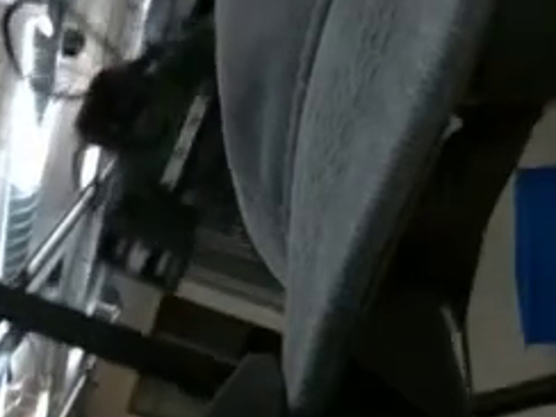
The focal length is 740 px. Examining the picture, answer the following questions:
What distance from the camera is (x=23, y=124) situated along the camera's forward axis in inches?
171.03

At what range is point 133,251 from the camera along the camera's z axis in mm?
438

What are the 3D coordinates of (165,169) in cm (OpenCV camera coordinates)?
(-6.6, -2.2, 42.2)

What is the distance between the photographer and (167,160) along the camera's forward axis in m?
0.42

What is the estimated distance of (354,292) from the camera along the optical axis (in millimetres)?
89

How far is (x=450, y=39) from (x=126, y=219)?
0.36m

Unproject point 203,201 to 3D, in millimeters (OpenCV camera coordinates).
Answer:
(-44, -4, 427)

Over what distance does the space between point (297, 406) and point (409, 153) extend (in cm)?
3.3

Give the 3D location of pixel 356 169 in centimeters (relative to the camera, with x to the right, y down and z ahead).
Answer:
(0.9, -0.5, 9.2)

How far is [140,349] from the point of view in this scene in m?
0.74

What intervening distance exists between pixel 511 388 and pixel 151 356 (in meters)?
0.36

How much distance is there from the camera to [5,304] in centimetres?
73.3

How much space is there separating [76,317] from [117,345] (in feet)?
0.17

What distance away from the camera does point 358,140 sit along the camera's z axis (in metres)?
0.09

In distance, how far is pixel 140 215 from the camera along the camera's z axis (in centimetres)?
42.7

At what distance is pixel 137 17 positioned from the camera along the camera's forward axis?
16.400 ft
